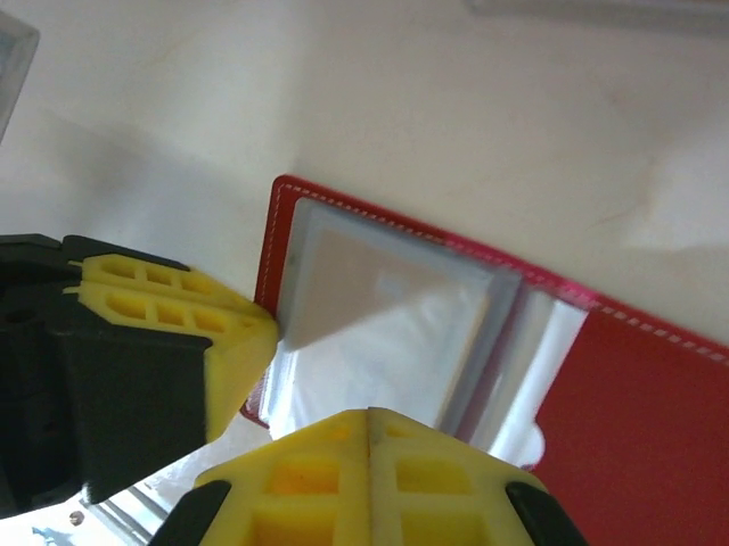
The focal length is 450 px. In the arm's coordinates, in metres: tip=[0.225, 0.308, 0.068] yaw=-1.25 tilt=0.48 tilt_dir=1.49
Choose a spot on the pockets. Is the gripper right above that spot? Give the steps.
Pockets: pixel (376, 319)
Spot straight below the gripper: (430, 353)
Error right in the image ≈ -0.017 m
Error up in the image ≈ 0.007 m
Image right, in the arm's axes = (cos(yaw), sin(yaw)) = (cos(-1.25), sin(-1.25)) = (0.315, -0.949)
Image up, in the arm's axes = (-sin(yaw), cos(yaw)) = (0.949, 0.315)
Move = error right × image right + error up × image up = -0.017 × (0.315, -0.949) + 0.007 × (0.949, 0.315) = (0.001, 0.018) m
New position = tip + move = (0.225, 0.308) + (0.001, 0.018) = (0.226, 0.326) m
Length of the move = √(0.001² + 0.018²) = 0.018 m
Lined up (within 0.02 m)? 0.018 < 0.02, so yes
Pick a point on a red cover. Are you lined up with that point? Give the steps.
Red cover: pixel (638, 410)
Spot straight below the gripper: (430, 353)
Error right in the image ≈ 0.054 m
Error up in the image ≈ -0.006 m
Image right, in the arm's axes = (cos(yaw), sin(yaw)) = (cos(-1.25), sin(-1.25)) = (0.315, -0.949)
Image up, in the arm's axes = (-sin(yaw), cos(yaw)) = (0.949, 0.315)
Move = error right × image right + error up × image up = 0.054 × (0.315, -0.949) + (-0.006) × (0.949, 0.315) = (0.011, -0.053) m
New position = tip + move = (0.225, 0.308) + (0.011, -0.053) = (0.236, 0.255) m
Length of the move = √(0.011² + (-0.053)²) = 0.054 m
Lined up (within 0.02 m)? 0.054 ≥ 0.02, so no
